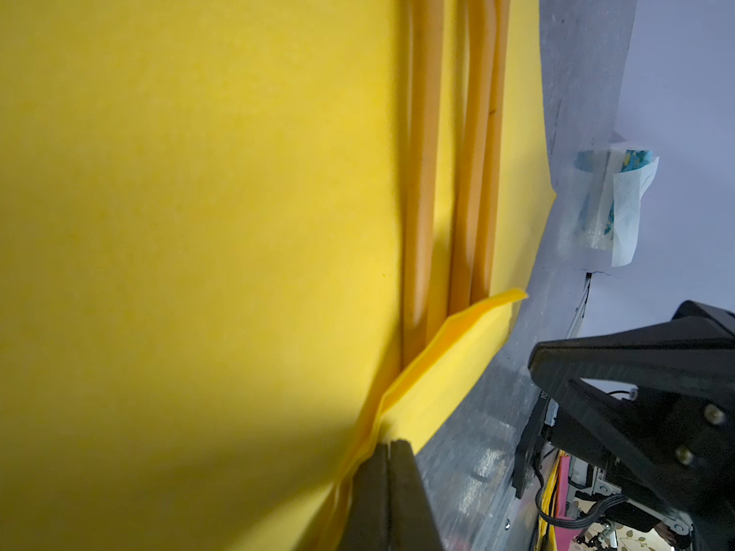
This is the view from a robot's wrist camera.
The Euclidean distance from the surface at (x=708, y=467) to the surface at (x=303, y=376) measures 16 centimeters.
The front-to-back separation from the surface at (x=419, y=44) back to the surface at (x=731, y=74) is 33 centimeters.
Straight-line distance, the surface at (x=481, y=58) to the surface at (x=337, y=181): 6 centimeters.
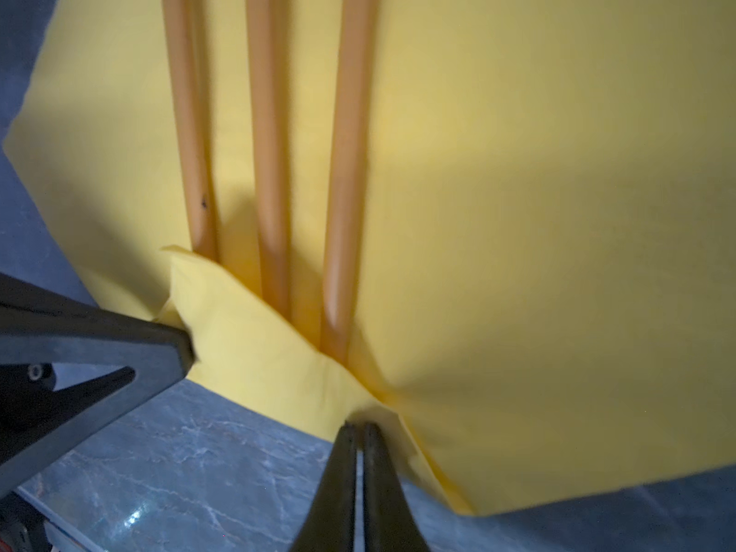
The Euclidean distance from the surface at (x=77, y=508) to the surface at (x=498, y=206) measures 31 centimeters.
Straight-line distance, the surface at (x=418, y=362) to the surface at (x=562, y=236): 4 centimeters.
